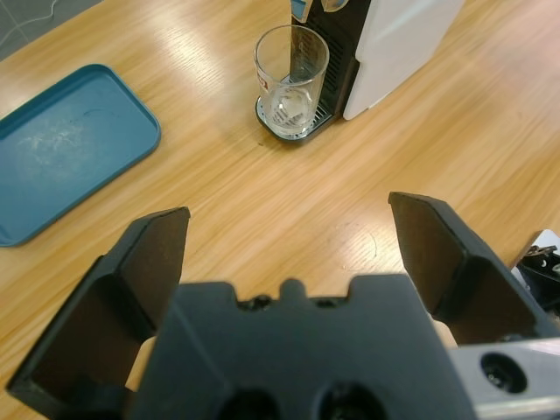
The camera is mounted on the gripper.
What's the z-distance of the teal tray from the camera (cm)? Digits only.
Answer:
33.0
i need the depth for the spot at column 473, row 338
In cm, please. Digits only.
Answer:
7.5
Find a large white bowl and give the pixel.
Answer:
Not visible.
quick check: the spot at column 332, row 26 or the spot at column 393, row 146 closer to cam?
Answer:
spot at column 332, row 26
